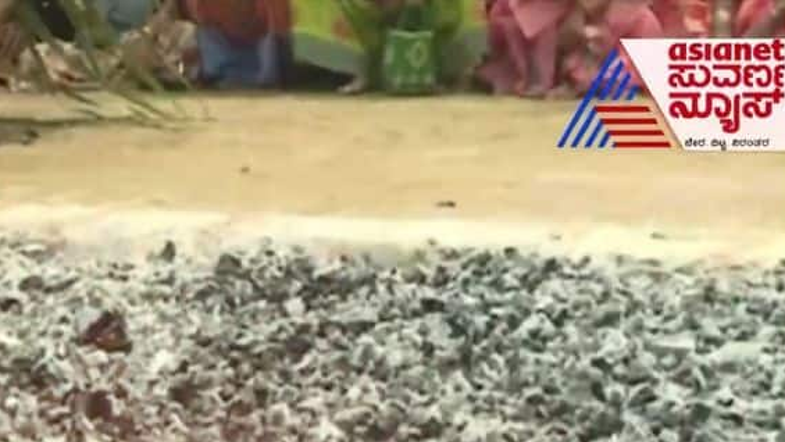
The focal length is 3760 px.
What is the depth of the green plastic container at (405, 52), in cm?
1075.9
